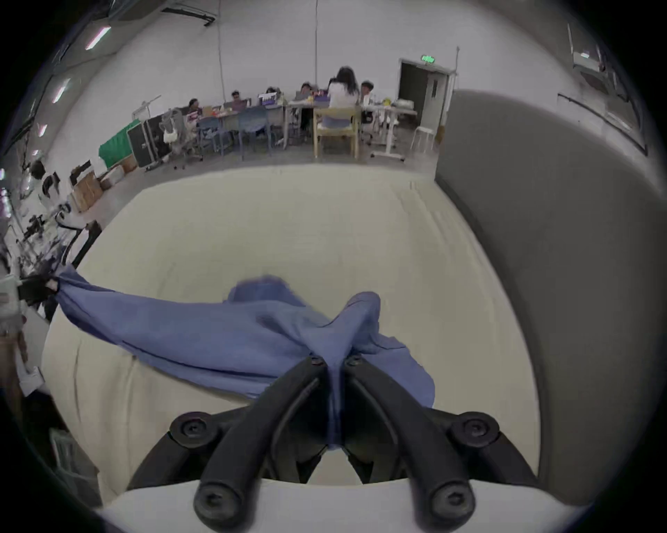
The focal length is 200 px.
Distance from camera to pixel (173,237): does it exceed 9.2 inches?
yes
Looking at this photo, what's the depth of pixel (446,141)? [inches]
The camera is 27.3 inches from pixel (446,141).
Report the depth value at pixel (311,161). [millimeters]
I'd estimate 2244 millimeters.
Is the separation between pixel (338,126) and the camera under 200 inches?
yes
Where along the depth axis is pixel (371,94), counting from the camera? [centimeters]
239.6 centimeters from the camera.
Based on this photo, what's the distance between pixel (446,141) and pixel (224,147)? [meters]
It comes to 3.949 meters.
